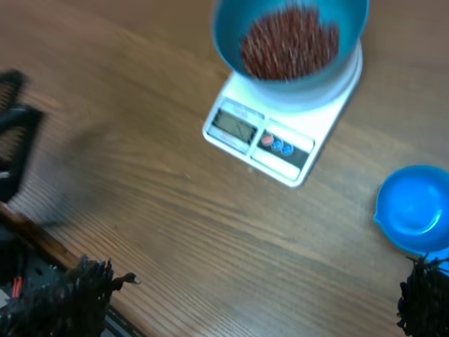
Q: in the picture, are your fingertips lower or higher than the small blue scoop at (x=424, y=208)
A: lower
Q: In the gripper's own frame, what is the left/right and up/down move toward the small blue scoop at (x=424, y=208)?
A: right by 18.0 cm, then down by 11.1 cm
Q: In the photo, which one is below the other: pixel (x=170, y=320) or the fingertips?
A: pixel (x=170, y=320)
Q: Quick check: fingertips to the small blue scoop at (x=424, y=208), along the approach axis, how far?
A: 21.8 cm
